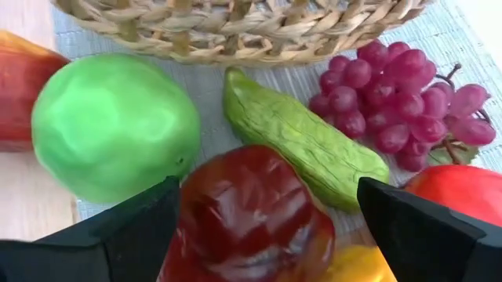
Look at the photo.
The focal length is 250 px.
If the image were mirrored left-to-right, which side would the green apple seen at <114, 124> be on relative to the dark red fruit seen at <247, 204>, right or left? Answer: right
In a frame centered on the green apple seen at <114, 124> with image x pointing right, is the x coordinate of the dark red fruit seen at <247, 204> positive or negative? Answer: positive
